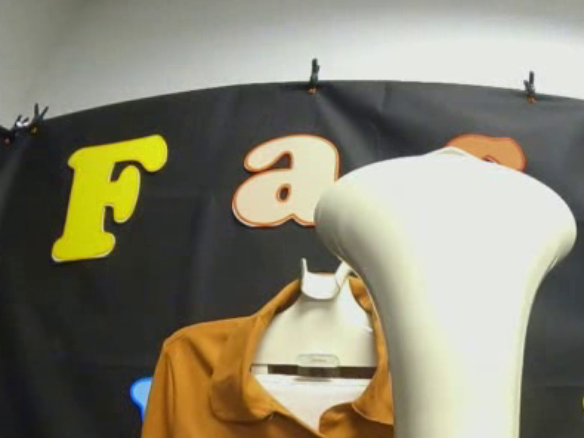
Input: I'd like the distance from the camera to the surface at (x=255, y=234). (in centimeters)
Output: Approximately 98.2 centimeters.
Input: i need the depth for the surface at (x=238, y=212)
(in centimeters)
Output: 100.7 centimeters from the camera.
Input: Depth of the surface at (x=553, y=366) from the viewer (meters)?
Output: That's 0.778 meters.
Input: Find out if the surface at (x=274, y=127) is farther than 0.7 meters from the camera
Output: Yes
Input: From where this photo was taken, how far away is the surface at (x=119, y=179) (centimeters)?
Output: About 111.1 centimeters.
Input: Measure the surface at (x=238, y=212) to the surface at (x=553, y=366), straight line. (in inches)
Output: Around 28.5 inches, point to point.
